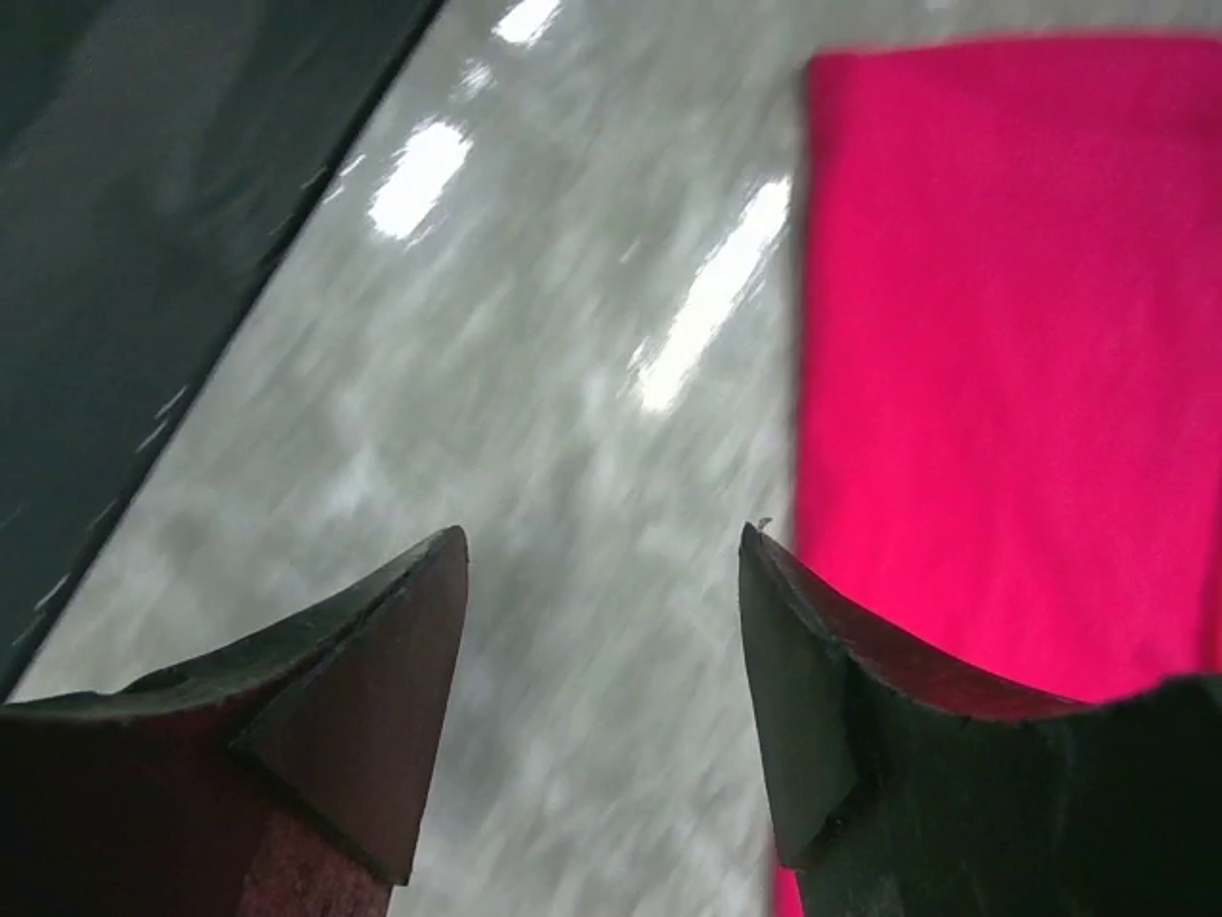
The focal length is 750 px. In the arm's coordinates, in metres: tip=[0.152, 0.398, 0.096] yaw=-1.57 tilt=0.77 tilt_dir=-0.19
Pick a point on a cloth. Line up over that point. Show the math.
Cloth: pixel (1012, 396)
Going straight down, the gripper lands at: (561, 481)
Offset right in the image ≈ 0.149 m
Offset up in the image ≈ 0.025 m
Image right, in the arm's axes = (cos(yaw), sin(yaw)) = (cos(-1.57), sin(-1.57)) = (0.001, -1.000)
Image up, in the arm's axes = (-sin(yaw), cos(yaw)) = (1.000, 0.001)
Move = offset right * image right + offset up * image up = 0.149 * (0.001, -1.000) + 0.025 * (1.000, 0.001) = (0.025, -0.149) m
Target = tip + move = (0.152, 0.398) + (0.025, -0.149) = (0.177, 0.249) m
Distance to move = sqrt(0.025^2 + (-0.149)^2) = 0.151 m
Lined up already (within 0.02 m)? 0.151 >= 0.02, so no
